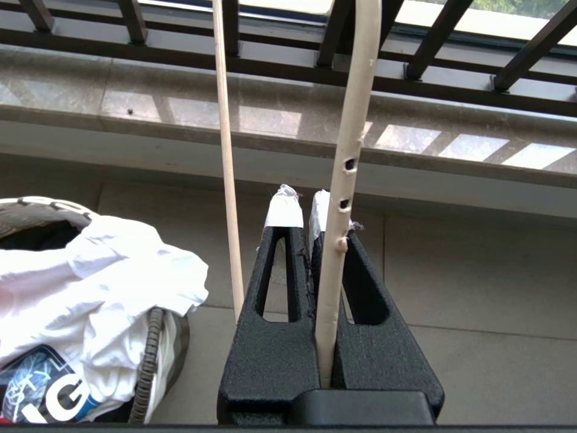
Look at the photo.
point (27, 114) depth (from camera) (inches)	21.1
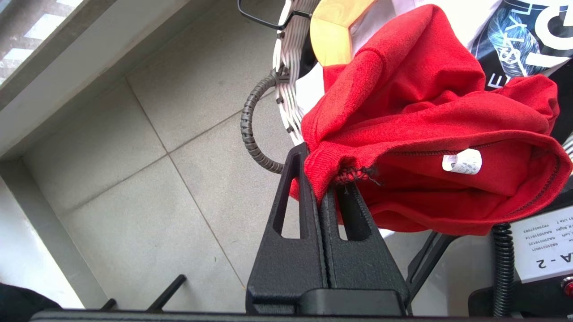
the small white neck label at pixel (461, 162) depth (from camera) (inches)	6.3
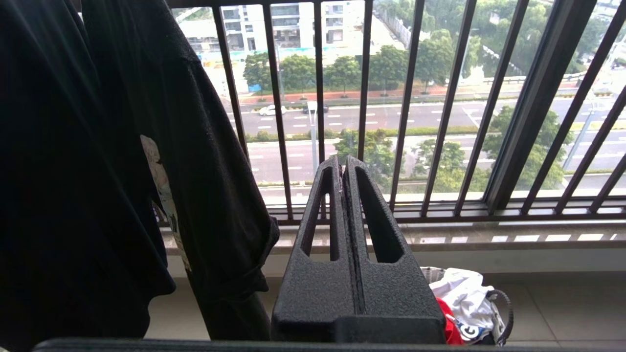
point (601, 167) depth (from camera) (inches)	43.1
